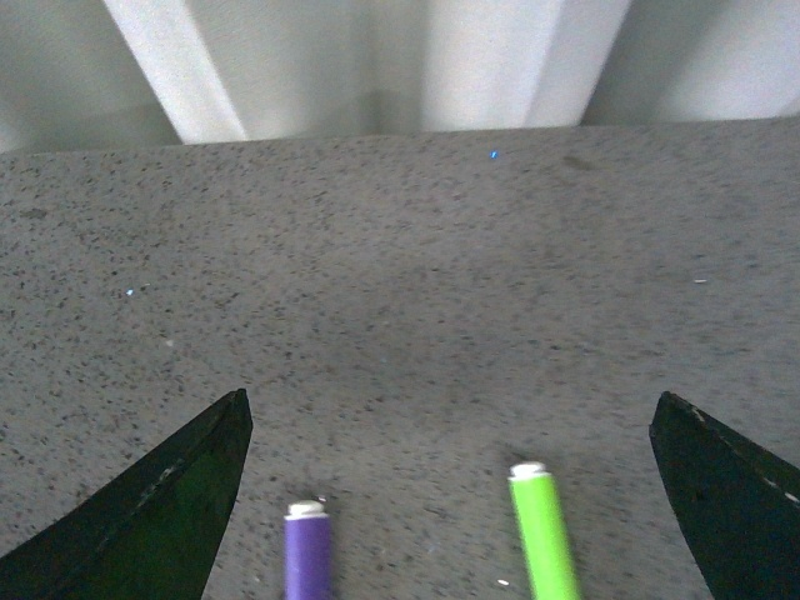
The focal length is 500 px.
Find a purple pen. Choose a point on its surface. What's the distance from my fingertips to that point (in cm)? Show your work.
Where the fingertips would meet: at (443, 412), depth ~ 10.2 cm
Purple pen: at (309, 555), depth ~ 18.1 cm
Ahead = object depth - fingertip depth = 18.1 - 10.2 = 7.9 cm
Right of the fingertips ~ -4.2 cm
Down from the fingertips ~ 6.9 cm
Distance = sqrt(ahead**2 + right**2 + down**2) = sqrt(7.9**2 + (-4.2)**2 + 6.9**2) = 11.3 cm
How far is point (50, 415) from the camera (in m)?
0.212
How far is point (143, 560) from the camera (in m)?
0.066
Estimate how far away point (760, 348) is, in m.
0.227
